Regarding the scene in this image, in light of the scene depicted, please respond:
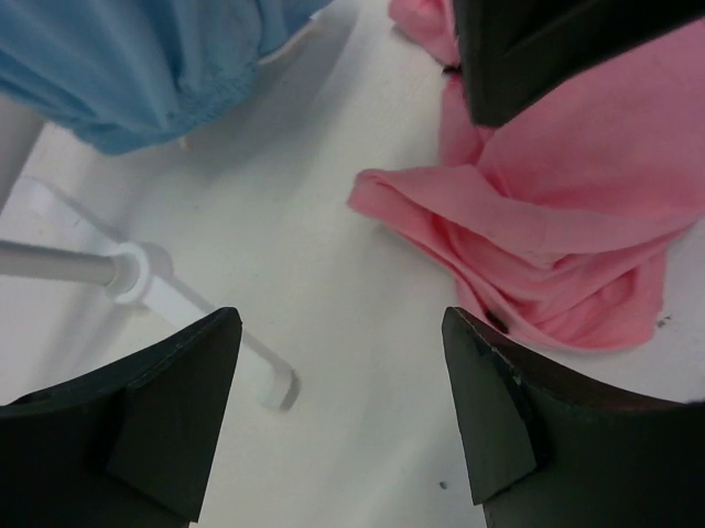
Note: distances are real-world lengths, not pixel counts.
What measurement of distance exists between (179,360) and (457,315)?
0.080m

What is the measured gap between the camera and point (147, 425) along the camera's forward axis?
3.40 inches

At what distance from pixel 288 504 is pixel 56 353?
0.944 ft

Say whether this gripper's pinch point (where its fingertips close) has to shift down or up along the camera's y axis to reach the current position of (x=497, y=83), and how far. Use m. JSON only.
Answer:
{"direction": "up", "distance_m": 0.065}

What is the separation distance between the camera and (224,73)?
0.256m

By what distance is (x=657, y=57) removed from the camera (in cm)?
21.4

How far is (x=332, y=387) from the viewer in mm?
322

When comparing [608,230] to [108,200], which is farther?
[108,200]

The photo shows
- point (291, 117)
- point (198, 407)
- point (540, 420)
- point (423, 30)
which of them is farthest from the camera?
point (291, 117)

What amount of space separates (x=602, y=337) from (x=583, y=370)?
33 mm

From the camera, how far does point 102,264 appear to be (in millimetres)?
342

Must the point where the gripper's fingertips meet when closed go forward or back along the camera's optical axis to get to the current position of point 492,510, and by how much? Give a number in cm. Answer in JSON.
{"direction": "back", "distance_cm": 5.2}

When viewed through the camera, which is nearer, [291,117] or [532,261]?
[532,261]

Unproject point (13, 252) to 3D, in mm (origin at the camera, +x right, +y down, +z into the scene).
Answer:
(-224, -11, 279)

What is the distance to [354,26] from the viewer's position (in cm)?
34.0

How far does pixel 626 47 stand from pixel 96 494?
0.141 m

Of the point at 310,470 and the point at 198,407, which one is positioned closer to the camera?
the point at 198,407

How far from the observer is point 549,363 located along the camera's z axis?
0.305 ft

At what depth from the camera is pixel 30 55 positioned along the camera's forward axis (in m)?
0.222

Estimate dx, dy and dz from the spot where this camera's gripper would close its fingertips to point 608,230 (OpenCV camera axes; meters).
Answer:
(0.130, -0.036, 0.060)

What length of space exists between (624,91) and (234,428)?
0.350 m

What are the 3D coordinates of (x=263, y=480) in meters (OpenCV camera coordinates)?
(-0.072, 0.165, 0.336)

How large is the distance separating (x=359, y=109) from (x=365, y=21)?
0.237 feet

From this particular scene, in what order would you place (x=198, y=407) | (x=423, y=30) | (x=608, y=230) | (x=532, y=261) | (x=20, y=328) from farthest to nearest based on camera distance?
1. (x=20, y=328)
2. (x=423, y=30)
3. (x=532, y=261)
4. (x=608, y=230)
5. (x=198, y=407)

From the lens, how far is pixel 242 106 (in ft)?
1.224

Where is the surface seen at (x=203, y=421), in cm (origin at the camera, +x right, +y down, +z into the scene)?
(-4.1, 4.1, 11.6)

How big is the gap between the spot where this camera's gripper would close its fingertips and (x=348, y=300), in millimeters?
173
